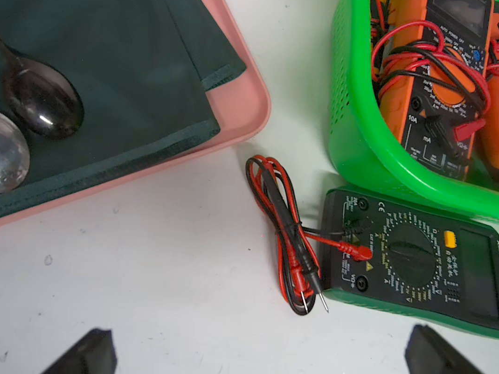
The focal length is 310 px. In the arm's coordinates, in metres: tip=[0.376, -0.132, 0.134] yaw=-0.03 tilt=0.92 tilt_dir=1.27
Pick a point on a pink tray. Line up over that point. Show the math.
Pink tray: pixel (240, 100)
Where the gripper would land: (198, 322)
Gap right in the picture ≈ 0.023 m
Gap up in the picture ≈ 0.159 m
Picture right, in the arm's axes = (cos(yaw), sin(yaw)) = (cos(-0.03), sin(-0.03)) = (1.000, -0.030)
Picture up, in the arm's axes = (-sin(yaw), cos(yaw)) = (0.030, 1.000)
Move = gap right × picture right + gap up × picture up = 0.023 × (1.000, -0.030) + 0.159 × (0.030, 1.000) = (0.028, 0.158) m
New position = tip + move = (0.376, -0.132) + (0.028, 0.158) = (0.404, 0.026) m
Distance to move = √(0.028² + 0.158²) = 0.160 m
Lined up before moving (within 0.02 m)? 0.160 ≥ 0.02, so no
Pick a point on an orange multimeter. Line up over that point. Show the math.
Orange multimeter: pixel (433, 103)
Where the gripper would land: (198, 322)
Gap right in the picture ≈ 0.149 m
Gap up in the picture ≈ 0.136 m
Picture right, in the arm's axes = (cos(yaw), sin(yaw)) = (cos(-0.03), sin(-0.03)) = (1.000, -0.030)
Picture up, in the arm's axes = (-sin(yaw), cos(yaw)) = (0.030, 1.000)
Move = gap right × picture right + gap up × picture up = 0.149 × (1.000, -0.030) + 0.136 × (0.030, 1.000) = (0.153, 0.132) m
New position = tip + move = (0.376, -0.132) + (0.153, 0.132) = (0.529, 0.000) m
Distance to move = √(0.153² + 0.132²) = 0.202 m
Lined up before moving (within 0.02 m)? 0.202 ≥ 0.02, so no
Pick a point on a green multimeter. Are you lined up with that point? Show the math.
Green multimeter: pixel (433, 274)
Where the gripper would land: (198, 322)
Gap right in the picture ≈ 0.173 m
Gap up in the picture ≈ 0.028 m
Picture right, in the arm's axes = (cos(yaw), sin(yaw)) = (cos(-0.03), sin(-0.03)) = (1.000, -0.030)
Picture up, in the arm's axes = (-sin(yaw), cos(yaw)) = (0.030, 1.000)
Move = gap right × picture right + gap up × picture up = 0.173 × (1.000, -0.030) + 0.028 × (0.030, 1.000) = (0.174, 0.023) m
New position = tip + move = (0.376, -0.132) + (0.174, 0.023) = (0.550, -0.109) m
Distance to move = √(0.174² + 0.023²) = 0.176 m
Lined up (within 0.02 m)? 0.176 ≥ 0.02, so no
